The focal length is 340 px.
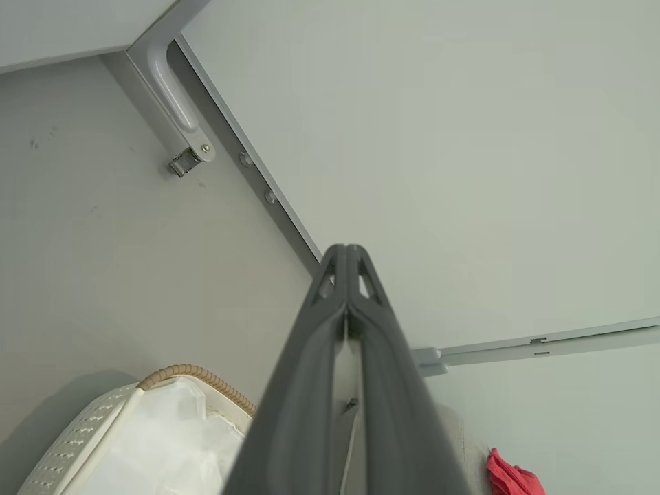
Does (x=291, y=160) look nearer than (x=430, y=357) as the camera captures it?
Yes

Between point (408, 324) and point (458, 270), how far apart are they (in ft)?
0.704

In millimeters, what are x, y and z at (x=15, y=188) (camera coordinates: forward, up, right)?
(376, 67, -360)

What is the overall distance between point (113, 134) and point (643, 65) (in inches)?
29.41

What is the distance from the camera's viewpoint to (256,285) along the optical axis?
0.681m

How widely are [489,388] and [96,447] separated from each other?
0.913m

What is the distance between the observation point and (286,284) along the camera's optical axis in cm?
76.0

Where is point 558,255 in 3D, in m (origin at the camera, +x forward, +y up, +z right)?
(0.626, -0.015, 0.432)

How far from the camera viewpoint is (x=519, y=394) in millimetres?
886

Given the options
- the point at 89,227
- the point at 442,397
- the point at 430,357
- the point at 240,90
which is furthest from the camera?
the point at 442,397

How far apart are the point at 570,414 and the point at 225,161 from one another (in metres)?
1.069

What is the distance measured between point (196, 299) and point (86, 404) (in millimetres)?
202

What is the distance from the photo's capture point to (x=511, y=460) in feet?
3.518

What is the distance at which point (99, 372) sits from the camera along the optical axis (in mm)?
409

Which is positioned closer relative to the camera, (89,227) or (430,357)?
(89,227)

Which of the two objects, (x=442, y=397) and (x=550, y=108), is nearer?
(x=550, y=108)

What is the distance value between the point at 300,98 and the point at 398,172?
215mm

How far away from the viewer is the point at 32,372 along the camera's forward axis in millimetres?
354

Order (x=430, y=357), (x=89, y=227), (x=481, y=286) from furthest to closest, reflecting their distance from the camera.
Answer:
(x=430, y=357) > (x=481, y=286) > (x=89, y=227)

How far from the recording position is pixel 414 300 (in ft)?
2.594

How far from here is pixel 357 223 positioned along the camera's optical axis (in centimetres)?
69.9

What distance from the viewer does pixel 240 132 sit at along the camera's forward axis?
2.105ft

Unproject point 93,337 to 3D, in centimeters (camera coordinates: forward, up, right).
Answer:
(41.3, -11.0, -28.9)
